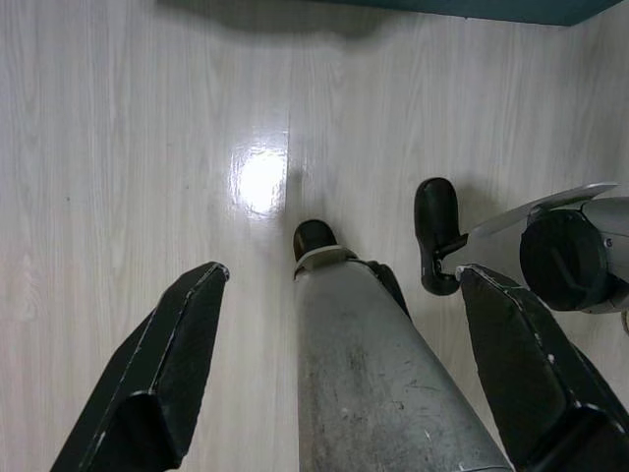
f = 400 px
the surface at (408, 406) further from lens than the surface at (595, 139)
Return a boolean. False
If you measured straight from the surface at (74, 267) to the surface at (260, 23) with a ruler, what would you get? I need it in cm. 47.1 centimetres
What's the depth of the surface at (295, 172) in this frame? I need it in cm. 62.2 centimetres
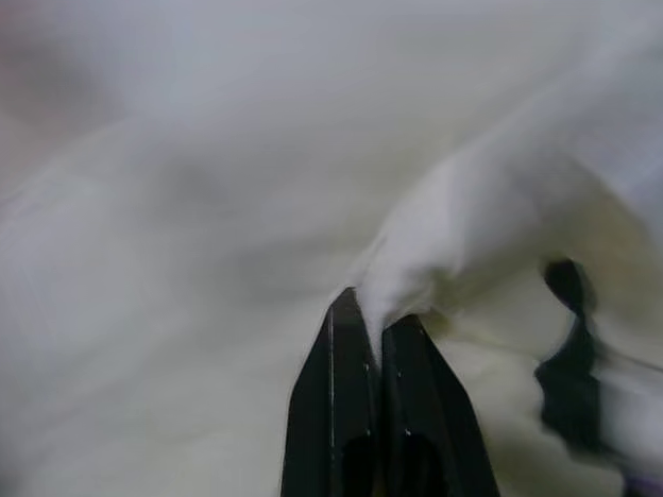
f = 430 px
the surface at (536, 457) further from lens than the surface at (285, 476)
Return a boolean. True
If you measured straight from the surface at (383, 235) to the surface at (505, 425) with a ruler, what would you get? I need it in cm. 4.7 centimetres
What's the depth of the surface at (505, 425) in this frame? I need it in cm. 9.0 centimetres
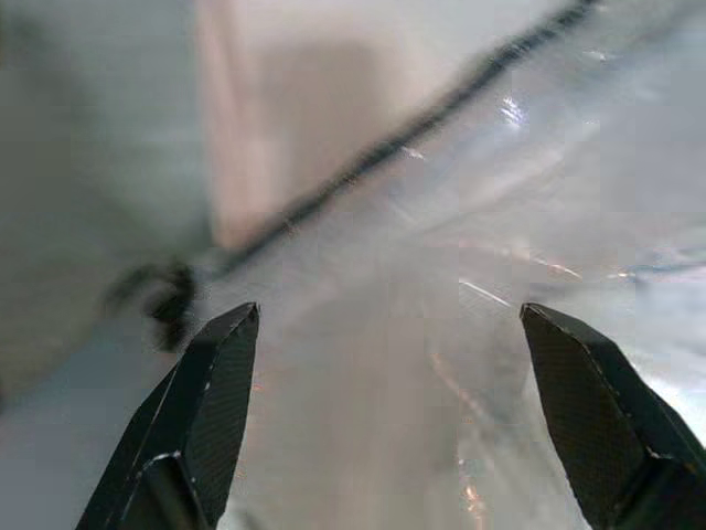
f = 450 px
the surface at (237, 362) further from lens than the surface at (185, 497)
Return a boolean. True
If you measured straight from the surface at (594, 339) to the surface at (237, 362) with a ruler, what would you get? I need it in cm. 7.3 centimetres
What's the depth of the surface at (641, 410) in this frame? I need it in cm. 7.2 centimetres
